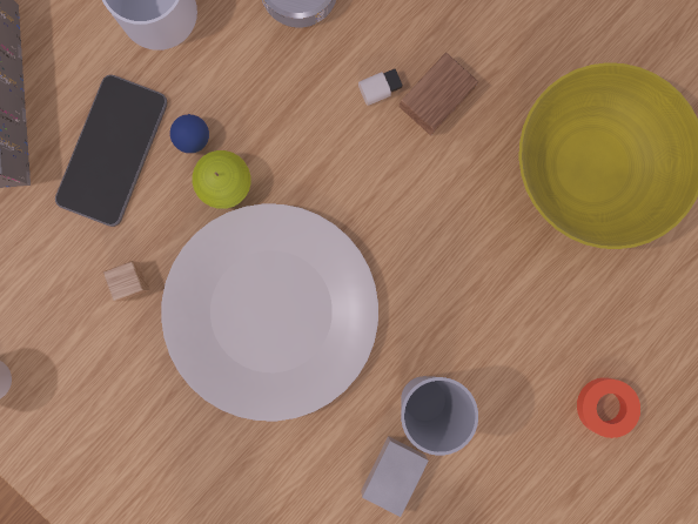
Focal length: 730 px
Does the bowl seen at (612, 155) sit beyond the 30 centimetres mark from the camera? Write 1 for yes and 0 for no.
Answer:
1
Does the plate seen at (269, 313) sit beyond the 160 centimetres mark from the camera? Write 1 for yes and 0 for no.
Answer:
0
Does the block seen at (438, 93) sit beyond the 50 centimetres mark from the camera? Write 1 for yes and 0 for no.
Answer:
1
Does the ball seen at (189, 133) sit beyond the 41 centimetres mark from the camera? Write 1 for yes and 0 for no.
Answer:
1
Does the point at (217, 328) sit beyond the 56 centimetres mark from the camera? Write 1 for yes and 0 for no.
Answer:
1
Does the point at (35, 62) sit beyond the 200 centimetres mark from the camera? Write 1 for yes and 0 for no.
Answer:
0
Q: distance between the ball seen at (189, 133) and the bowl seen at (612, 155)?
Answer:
Close to 45.4 centimetres.
